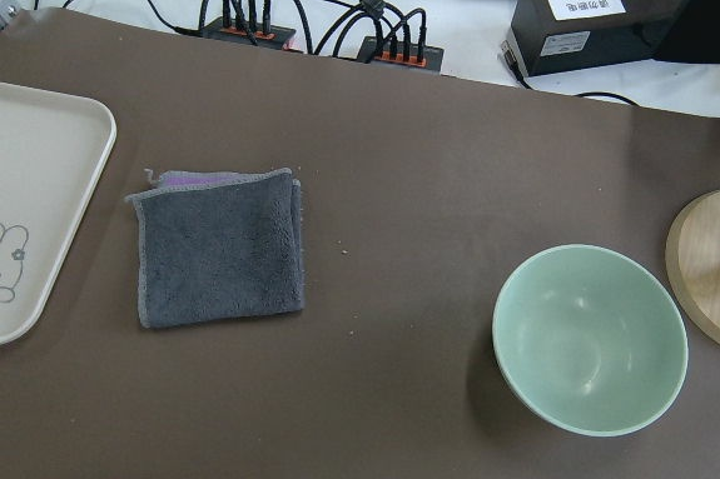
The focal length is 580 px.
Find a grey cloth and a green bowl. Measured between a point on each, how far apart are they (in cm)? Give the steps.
Grey cloth: at (221, 257), depth ~ 45.4 cm
Green bowl: at (589, 329), depth ~ 44.2 cm
Offset in the image plane ~ 29.0 cm
Depth offset = 45.4 - 44.2 = 1.2 cm
Straight-line distance = sqrt(offset in the image plane**2 + depth offset**2) = sqrt(29.0**2 + 1.2**2) = 29.0 cm
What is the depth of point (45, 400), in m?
0.417
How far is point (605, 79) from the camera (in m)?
0.675
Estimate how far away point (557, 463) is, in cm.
41.8
